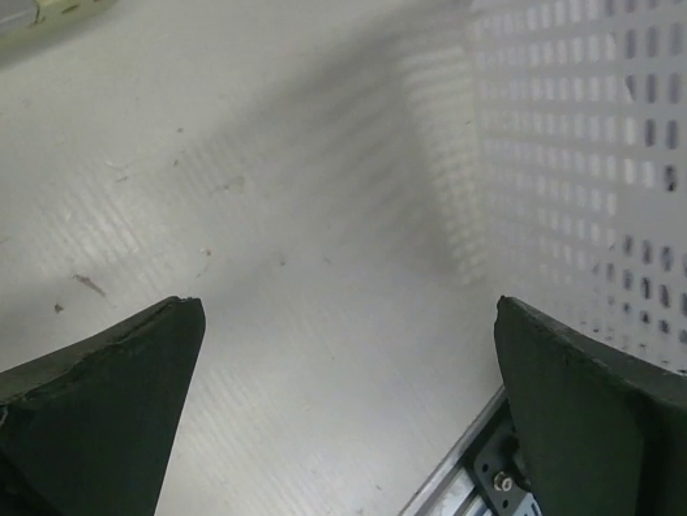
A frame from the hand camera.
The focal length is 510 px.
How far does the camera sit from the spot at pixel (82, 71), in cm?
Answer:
22.8cm, roughly.
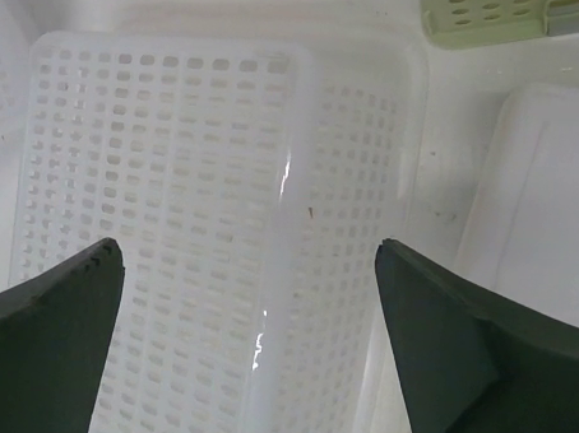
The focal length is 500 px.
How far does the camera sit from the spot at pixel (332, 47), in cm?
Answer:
32.4cm, roughly.
